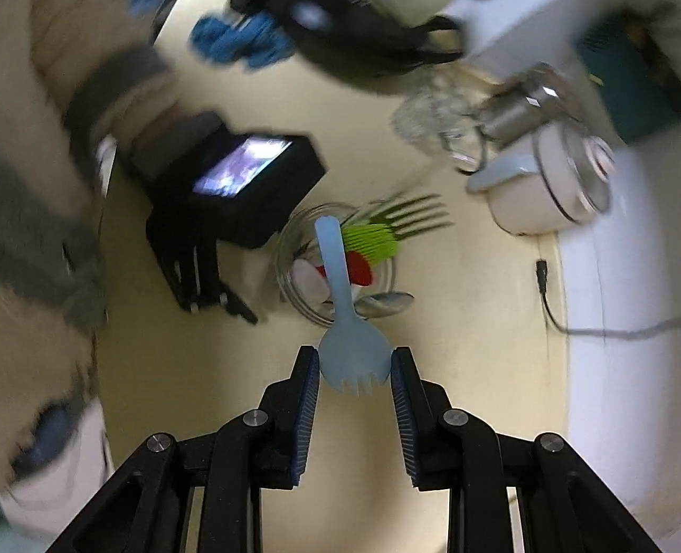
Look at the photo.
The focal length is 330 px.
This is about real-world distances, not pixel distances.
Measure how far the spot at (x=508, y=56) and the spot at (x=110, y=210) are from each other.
68.9cm
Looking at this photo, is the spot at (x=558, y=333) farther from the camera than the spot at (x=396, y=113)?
yes
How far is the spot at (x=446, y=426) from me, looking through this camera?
7.5cm
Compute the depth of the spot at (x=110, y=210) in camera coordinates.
27.9cm
